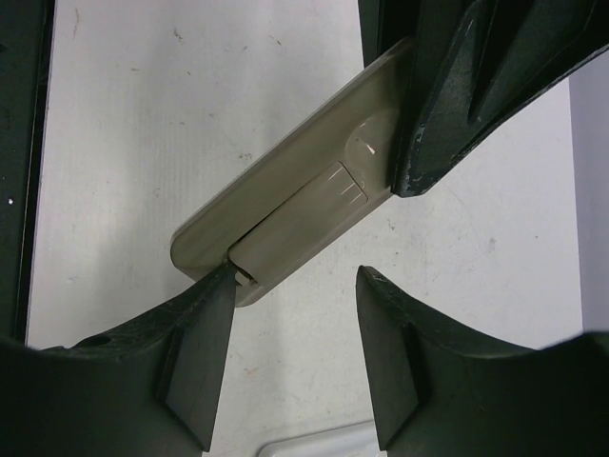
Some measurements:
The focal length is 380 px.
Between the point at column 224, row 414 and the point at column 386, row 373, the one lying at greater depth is the point at column 224, row 414.
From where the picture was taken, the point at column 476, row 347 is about 7 centimetres away.
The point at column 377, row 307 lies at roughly 11 centimetres from the camera.
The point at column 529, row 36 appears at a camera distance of 11 centimetres.
